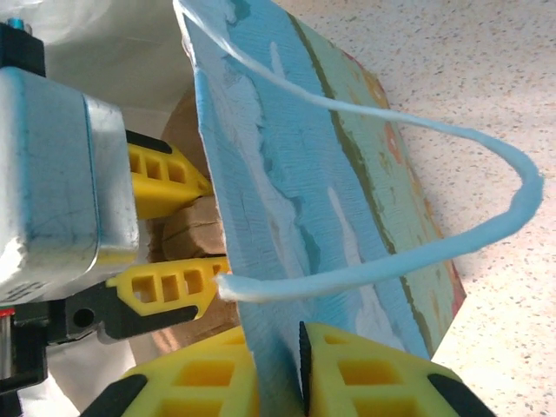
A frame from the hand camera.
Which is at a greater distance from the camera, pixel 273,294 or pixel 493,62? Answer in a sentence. I'd go with pixel 493,62.
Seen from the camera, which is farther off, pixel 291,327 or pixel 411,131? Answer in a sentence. I think pixel 411,131.
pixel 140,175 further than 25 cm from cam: Nope
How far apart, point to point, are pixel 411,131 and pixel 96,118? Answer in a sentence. I'd say 29.9 cm.
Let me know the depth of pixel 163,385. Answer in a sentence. It's about 6.0 cm away.
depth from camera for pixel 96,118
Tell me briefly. Estimated at 7.5 cm.
